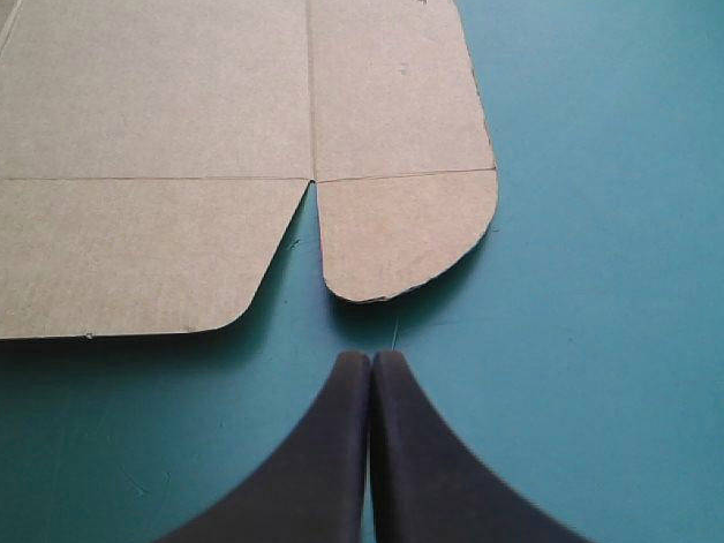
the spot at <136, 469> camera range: 23.2 cm
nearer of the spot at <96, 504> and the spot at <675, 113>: The spot at <96, 504>
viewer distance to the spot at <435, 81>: 33.5 cm
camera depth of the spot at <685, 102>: 32.6 cm
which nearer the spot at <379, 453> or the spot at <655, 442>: The spot at <379, 453>
